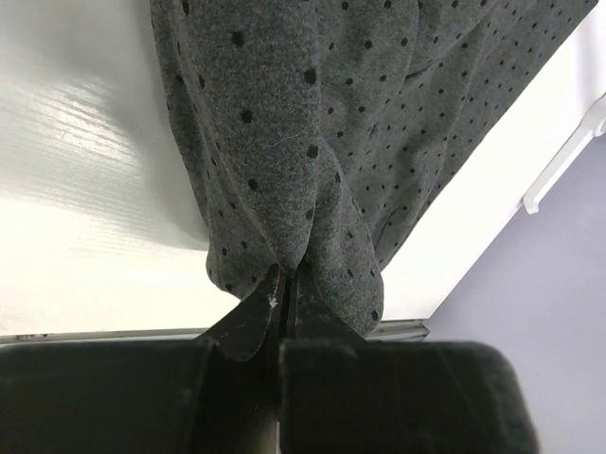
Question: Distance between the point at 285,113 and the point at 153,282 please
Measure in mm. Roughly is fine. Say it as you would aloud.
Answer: Two hundred two millimetres.

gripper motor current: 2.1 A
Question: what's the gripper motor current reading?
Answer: The gripper motor current is 2.1 A.

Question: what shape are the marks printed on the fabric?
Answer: They're small, roughly round dots.

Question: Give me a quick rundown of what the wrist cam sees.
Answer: A dark gripper at the bottom of the view is pinching a piece of dark grey fabric with black dots. The cloth runs up and off the top of the frame over a pale, shiny flat surface. There's a white handle-like part at the right edge, next to a plain greyish area.

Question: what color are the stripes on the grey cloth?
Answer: No stripes, it has black dots.

